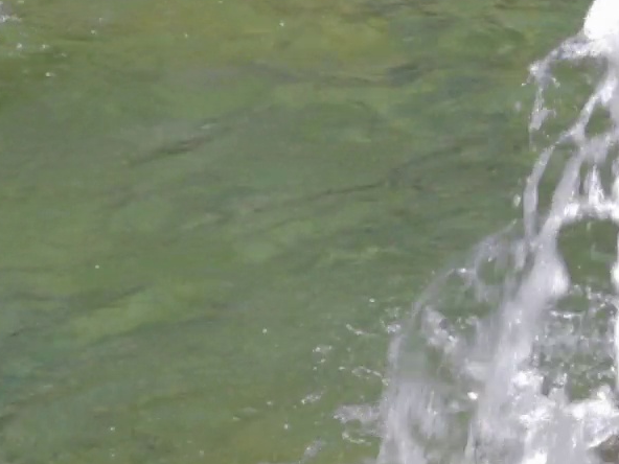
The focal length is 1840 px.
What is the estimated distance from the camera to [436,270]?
249 inches

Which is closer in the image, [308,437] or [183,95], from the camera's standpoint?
[308,437]

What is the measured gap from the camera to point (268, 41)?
8.20 m

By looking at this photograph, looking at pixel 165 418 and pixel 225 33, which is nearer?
pixel 165 418

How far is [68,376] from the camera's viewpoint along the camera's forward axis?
5741 millimetres

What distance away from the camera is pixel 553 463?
5.11 meters

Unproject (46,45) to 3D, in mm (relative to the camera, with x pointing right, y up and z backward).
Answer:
(-1155, 820, -8075)

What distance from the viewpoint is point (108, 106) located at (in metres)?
7.58

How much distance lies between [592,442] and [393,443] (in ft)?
1.87

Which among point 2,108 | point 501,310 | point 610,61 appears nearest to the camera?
point 610,61

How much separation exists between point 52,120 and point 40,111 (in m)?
0.10

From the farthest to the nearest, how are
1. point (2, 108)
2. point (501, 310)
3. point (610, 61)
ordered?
point (2, 108) → point (501, 310) → point (610, 61)

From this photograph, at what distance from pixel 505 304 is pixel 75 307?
1433 millimetres

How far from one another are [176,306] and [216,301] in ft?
0.45

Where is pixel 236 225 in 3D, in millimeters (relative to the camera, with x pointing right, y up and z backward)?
(-264, 25, -6666)

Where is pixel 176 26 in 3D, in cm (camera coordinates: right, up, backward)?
(-60, 93, -831)

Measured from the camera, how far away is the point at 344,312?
6.02 m

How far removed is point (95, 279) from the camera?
20.7 ft

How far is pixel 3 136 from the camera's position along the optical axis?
7323 mm

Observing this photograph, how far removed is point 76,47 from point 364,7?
55.1 inches

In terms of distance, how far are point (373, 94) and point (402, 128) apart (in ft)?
1.19

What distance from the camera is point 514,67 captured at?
7.94m

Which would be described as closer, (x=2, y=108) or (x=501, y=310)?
(x=501, y=310)
